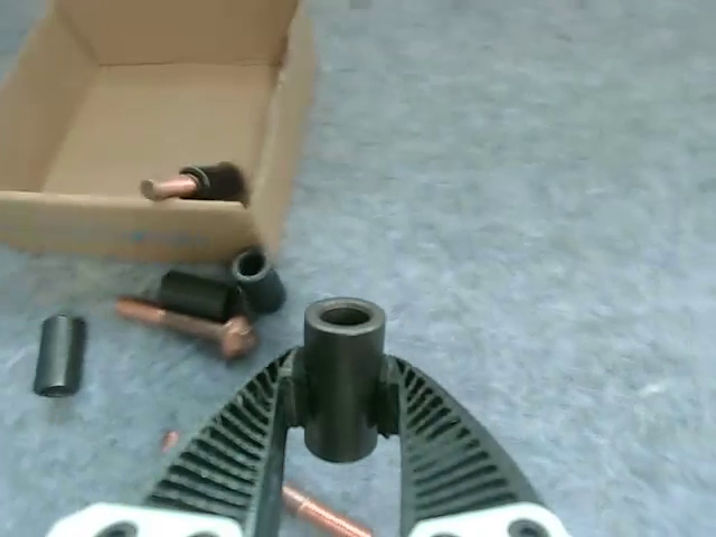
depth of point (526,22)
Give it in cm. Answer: around 32 centimetres
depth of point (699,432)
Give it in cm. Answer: around 20 centimetres
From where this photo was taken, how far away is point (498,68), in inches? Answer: around 12 inches
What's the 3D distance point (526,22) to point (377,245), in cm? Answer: around 19 centimetres
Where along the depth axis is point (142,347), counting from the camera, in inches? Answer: around 10 inches
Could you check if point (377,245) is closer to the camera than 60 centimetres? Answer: yes
